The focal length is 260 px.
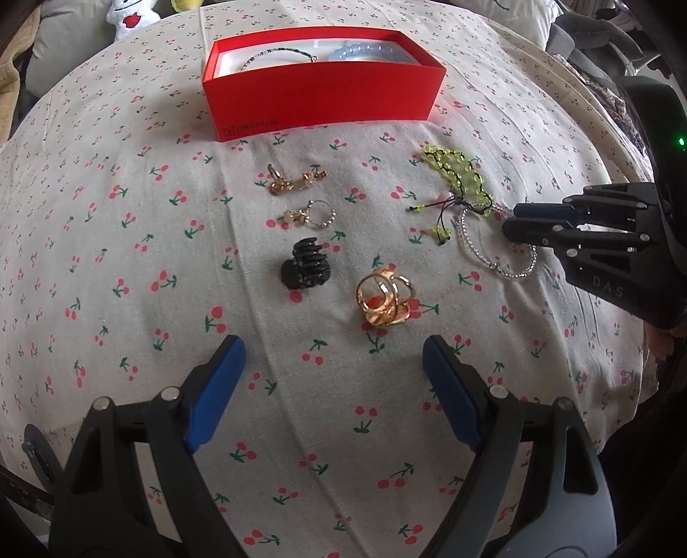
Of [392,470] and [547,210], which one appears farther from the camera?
[547,210]

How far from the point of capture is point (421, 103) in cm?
17.7

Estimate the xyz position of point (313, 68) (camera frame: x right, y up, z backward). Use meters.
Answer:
(-0.012, 0.130, -0.134)

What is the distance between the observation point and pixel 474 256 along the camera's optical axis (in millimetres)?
142

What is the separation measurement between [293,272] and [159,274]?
0.078 meters

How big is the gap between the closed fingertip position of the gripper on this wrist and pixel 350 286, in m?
0.028

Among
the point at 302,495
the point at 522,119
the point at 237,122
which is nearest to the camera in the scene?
the point at 302,495

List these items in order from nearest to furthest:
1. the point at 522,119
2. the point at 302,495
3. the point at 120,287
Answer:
the point at 302,495, the point at 120,287, the point at 522,119

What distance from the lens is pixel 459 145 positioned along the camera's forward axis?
18.1 cm

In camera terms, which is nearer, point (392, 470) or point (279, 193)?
point (392, 470)

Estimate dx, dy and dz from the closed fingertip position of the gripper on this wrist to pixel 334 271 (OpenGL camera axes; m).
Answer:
(0.001, 0.034, -0.007)

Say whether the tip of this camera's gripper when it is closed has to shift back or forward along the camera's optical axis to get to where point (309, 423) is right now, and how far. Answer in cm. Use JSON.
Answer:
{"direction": "back", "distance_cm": 2.8}

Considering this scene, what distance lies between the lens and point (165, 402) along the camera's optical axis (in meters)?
0.063

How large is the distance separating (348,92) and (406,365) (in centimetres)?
17.9

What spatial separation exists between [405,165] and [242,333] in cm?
14.8

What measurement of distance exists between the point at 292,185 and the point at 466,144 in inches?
5.87

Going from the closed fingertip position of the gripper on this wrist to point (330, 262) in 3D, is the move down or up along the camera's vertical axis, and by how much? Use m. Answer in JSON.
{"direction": "up", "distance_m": 0.039}

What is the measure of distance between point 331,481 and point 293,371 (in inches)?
2.24

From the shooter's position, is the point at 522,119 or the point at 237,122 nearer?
the point at 237,122

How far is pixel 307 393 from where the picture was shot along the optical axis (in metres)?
0.108

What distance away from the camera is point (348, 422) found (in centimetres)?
10.3

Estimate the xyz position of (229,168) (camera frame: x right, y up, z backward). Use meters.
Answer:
(-0.068, 0.067, -0.157)

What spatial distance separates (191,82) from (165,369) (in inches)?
10.59

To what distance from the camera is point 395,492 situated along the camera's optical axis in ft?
0.295

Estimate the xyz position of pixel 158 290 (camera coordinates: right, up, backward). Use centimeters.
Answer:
(-9.6, -1.1, -12.3)

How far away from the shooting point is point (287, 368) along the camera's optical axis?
113 mm

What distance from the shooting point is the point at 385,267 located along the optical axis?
0.139m
